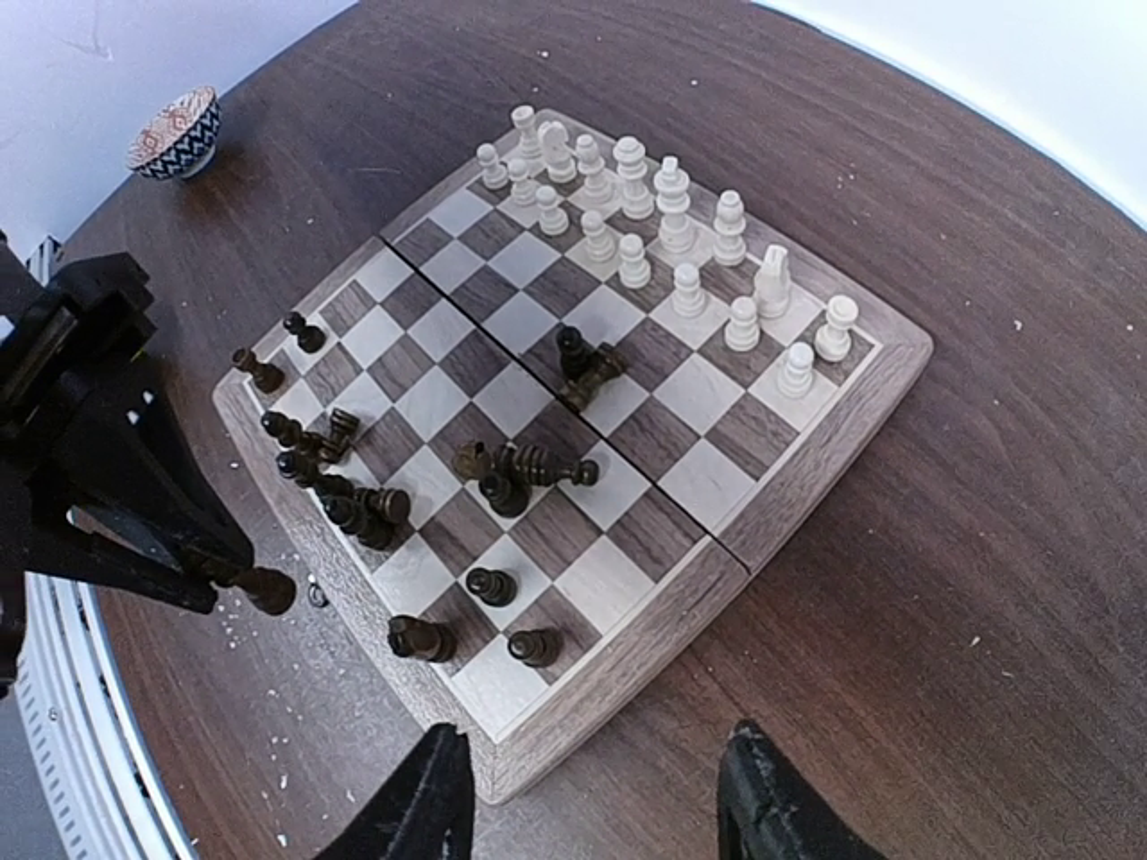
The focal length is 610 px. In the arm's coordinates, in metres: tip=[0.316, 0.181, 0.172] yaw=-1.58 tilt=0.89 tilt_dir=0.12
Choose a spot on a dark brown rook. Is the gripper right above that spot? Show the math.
Dark brown rook: pixel (264, 375)
Spot straight below the gripper: (654, 726)
Offset right in the picture ≈ -0.201 m
Offset up in the picture ≈ 0.174 m
Picture right, in the arm's axes = (cos(yaw), sin(yaw)) = (cos(-1.58), sin(-1.58)) = (-0.009, -1.000)
Picture up, in the arm's axes = (-sin(yaw), cos(yaw)) = (1.000, -0.009)
Move = offset right × picture right + offset up × picture up = -0.201 × (-0.009, -1.000) + 0.174 × (1.000, -0.009) = (0.176, 0.199) m
Target = tip + move = (0.316, 0.181) + (0.176, 0.199) = (0.492, 0.380) m
Length of the move = √(0.176² + 0.199²) = 0.266 m
Lined up (within 0.02 m)? 0.266 ≥ 0.02, so no
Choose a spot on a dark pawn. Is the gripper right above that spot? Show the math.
Dark pawn: pixel (309, 335)
Spot straight below the gripper: (654, 726)
Offset right in the picture ≈ -0.174 m
Offset up in the picture ≈ 0.194 m
Picture right, in the arm's axes = (cos(yaw), sin(yaw)) = (cos(-1.58), sin(-1.58)) = (-0.009, -1.000)
Picture up, in the arm's axes = (-sin(yaw), cos(yaw)) = (1.000, -0.009)
Move = offset right × picture right + offset up × picture up = -0.174 × (-0.009, -1.000) + 0.194 × (1.000, -0.009) = (0.196, 0.172) m
Target = tip + move = (0.316, 0.181) + (0.196, 0.172) = (0.512, 0.353) m
Length of the move = √(0.196² + 0.172²) = 0.261 m
Lined up (within 0.02 m)? 0.261 ≥ 0.02, so no
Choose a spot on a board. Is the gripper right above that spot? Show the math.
Board: pixel (439, 318)
Spot straight below the gripper: (654, 726)
Offset right in the picture ≈ -0.098 m
Offset up in the picture ≈ 0.199 m
Picture right, in the arm's axes = (cos(yaw), sin(yaw)) = (cos(-1.58), sin(-1.58)) = (-0.009, -1.000)
Picture up, in the arm's axes = (-sin(yaw), cos(yaw)) = (1.000, -0.009)
Move = offset right × picture right + offset up × picture up = -0.098 × (-0.009, -1.000) + 0.199 × (1.000, -0.009) = (0.200, 0.096) m
Target = tip + move = (0.316, 0.181) + (0.200, 0.096) = (0.516, 0.277) m
Length of the move = √(0.200² + 0.096²) = 0.222 m
Lined up (within 0.02 m)? 0.222 ≥ 0.02, so no
